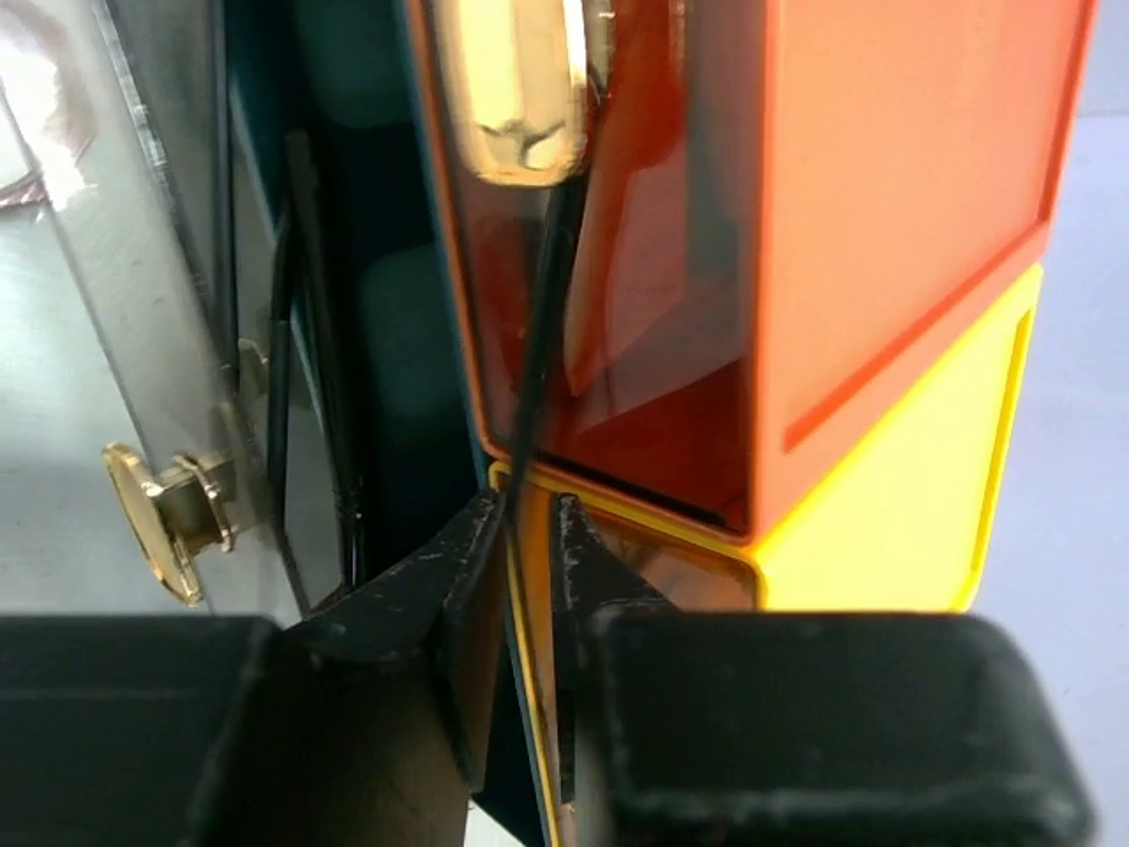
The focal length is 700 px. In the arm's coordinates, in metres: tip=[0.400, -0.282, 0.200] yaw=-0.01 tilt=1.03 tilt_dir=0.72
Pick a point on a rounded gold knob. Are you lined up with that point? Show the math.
Rounded gold knob: at (514, 80)
Spot straight below the gripper: (526, 507)
Gap right in the image ≈ -0.023 m
Gap up in the image ≈ 0.078 m
Image right, in the arm's axes = (cos(yaw), sin(yaw)) = (cos(-0.01), sin(-0.01)) = (1.000, -0.010)
Image up, in the arm's axes = (-sin(yaw), cos(yaw)) = (0.010, 1.000)
Move = gap right × image right + gap up × image up = -0.023 × (1.000, -0.010) + 0.078 × (0.010, 1.000) = (-0.022, 0.078) m
Target = tip + move = (0.400, -0.282) + (-0.022, 0.078) = (0.378, -0.204) m
Length of the move = √((-0.022)² + 0.078²) = 0.081 m
Lined up (within 0.02 m)? 0.081 ≥ 0.02, so no
